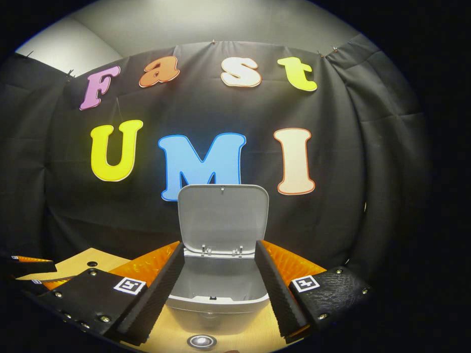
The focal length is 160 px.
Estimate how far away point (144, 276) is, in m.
0.075
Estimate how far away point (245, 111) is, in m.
0.606
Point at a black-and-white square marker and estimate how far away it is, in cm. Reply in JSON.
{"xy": [131, 285], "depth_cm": 5.4}
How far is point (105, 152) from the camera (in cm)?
56.5
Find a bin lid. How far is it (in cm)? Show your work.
Location: (222, 208)
Edges: (179, 219), (267, 220)
Apparent size = √((267 - 179)² + (220 - 219)²) = 88 px
Real size ≈ 18.5 cm
Depth = focal length × real size / apparent size = 160 × 18.5 / 88 = 33.6 cm
